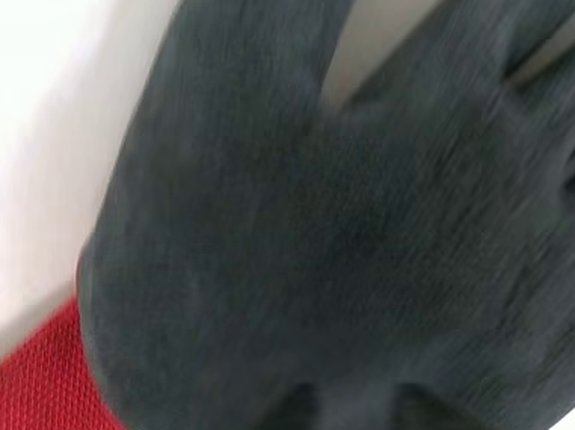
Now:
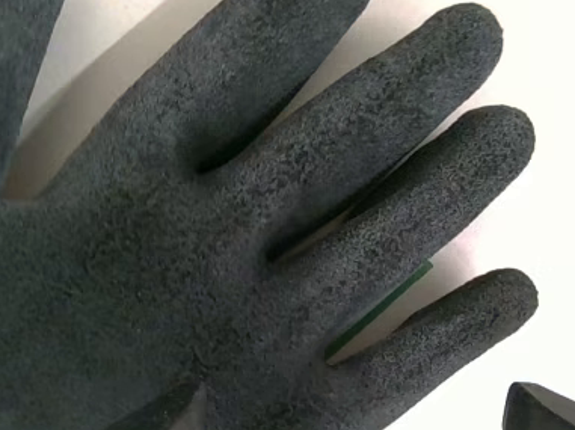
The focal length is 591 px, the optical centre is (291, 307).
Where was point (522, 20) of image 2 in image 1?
out of view
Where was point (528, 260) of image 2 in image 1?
out of view
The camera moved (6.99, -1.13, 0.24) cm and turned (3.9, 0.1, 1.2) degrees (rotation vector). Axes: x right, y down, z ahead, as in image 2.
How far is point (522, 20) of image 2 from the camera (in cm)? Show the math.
Match in image 1: out of view, so can't triangulate
Depth by eye ≈ 15.0 cm
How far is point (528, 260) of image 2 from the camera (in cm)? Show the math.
Match in image 1: out of view, so can't triangulate
Depth by eye ≈ 16.0 cm
